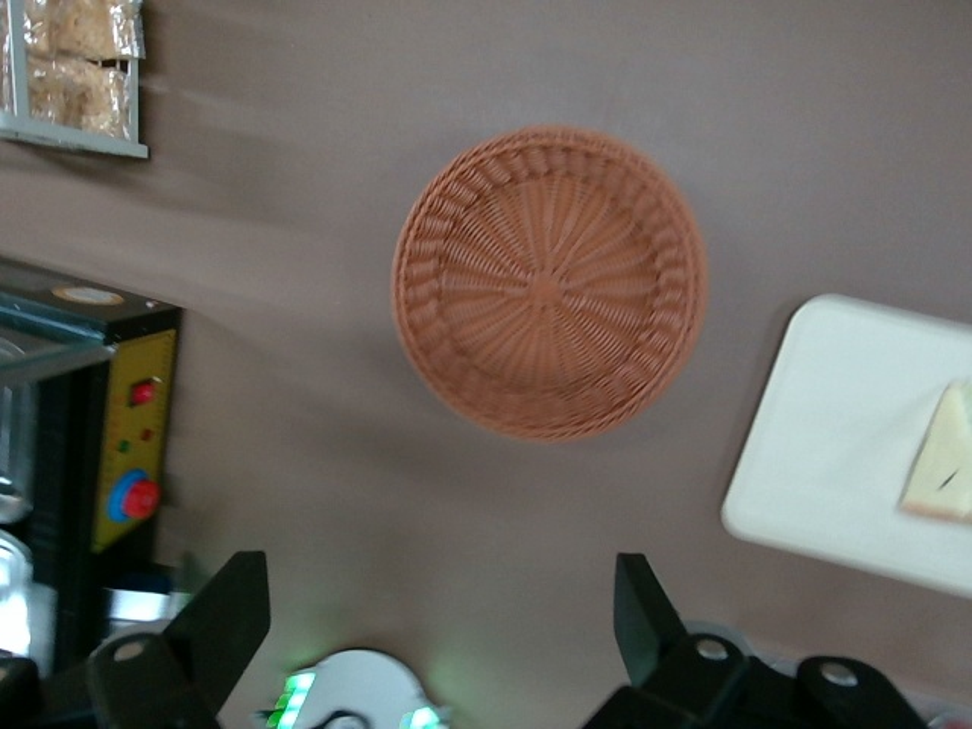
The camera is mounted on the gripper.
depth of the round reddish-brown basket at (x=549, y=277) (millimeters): 590
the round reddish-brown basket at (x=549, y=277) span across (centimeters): 29
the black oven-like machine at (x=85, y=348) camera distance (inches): 20
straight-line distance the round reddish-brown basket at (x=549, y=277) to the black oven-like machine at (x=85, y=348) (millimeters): 430
